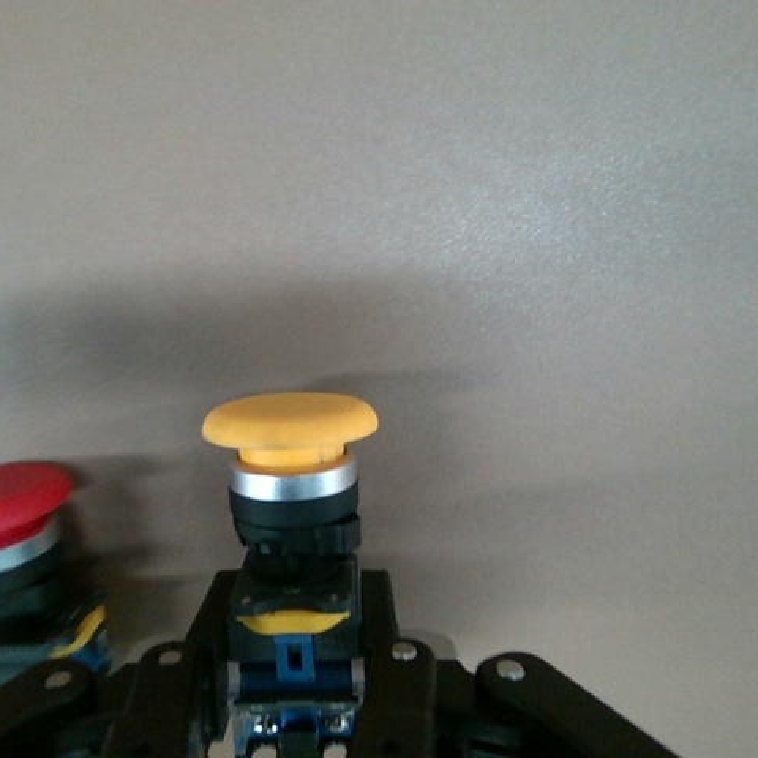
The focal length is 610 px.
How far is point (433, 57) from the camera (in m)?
0.15
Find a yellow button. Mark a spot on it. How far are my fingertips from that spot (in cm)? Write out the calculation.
Where the fingertips would meet: pixel (301, 604), depth ≈ 16.4 cm
Yellow button: pixel (283, 430), depth ≈ 13.1 cm
Ahead = object depth - fingertip depth = 13.1 - 16.4 = -3.3 cm
Right of the fingertips ≈ -0.2 cm
Down from the fingertips ≈ -4.9 cm
Straight-line distance = √(ahead² + right² + down²) = √((-3.3)² + (-0.2)² + (-4.9)²) = 5.9 cm
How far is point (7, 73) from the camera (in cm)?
15.7
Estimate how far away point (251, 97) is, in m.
0.16
